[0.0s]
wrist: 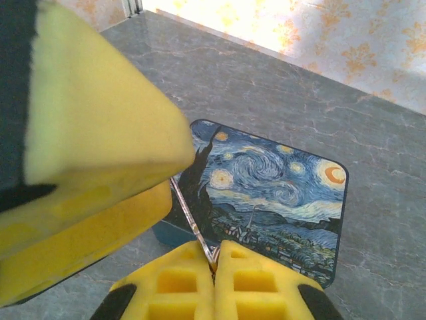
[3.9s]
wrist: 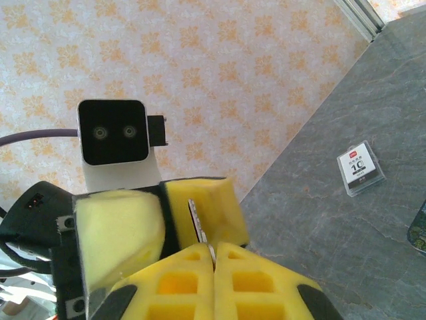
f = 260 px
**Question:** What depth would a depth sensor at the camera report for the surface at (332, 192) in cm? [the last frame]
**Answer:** 42.8 centimeters

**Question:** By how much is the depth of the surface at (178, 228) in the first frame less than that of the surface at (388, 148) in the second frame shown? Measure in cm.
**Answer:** 17.0 centimeters

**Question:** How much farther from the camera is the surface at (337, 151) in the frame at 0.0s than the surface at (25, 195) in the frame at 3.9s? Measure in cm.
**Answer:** 16.8 centimeters

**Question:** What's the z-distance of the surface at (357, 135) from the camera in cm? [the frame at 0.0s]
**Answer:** 39.4 centimeters

